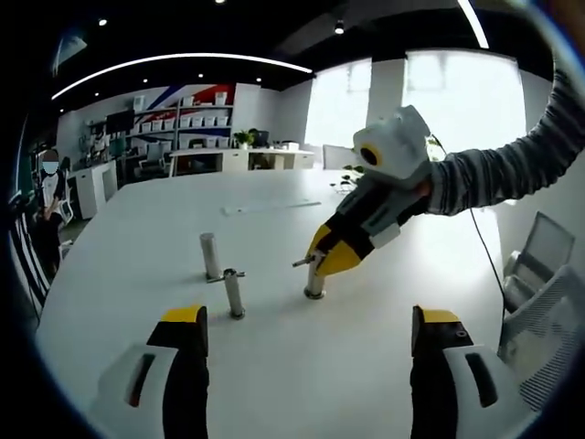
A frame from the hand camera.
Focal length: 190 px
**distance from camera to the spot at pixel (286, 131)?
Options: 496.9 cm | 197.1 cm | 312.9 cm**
496.9 cm

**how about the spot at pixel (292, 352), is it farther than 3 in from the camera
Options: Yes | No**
Yes

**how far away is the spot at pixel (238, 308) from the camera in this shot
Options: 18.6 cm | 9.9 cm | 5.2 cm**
18.6 cm

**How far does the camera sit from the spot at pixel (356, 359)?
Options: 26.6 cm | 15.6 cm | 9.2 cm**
15.6 cm

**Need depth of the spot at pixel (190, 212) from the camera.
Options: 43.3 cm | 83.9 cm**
43.3 cm

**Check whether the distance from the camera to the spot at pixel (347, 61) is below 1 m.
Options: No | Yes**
No

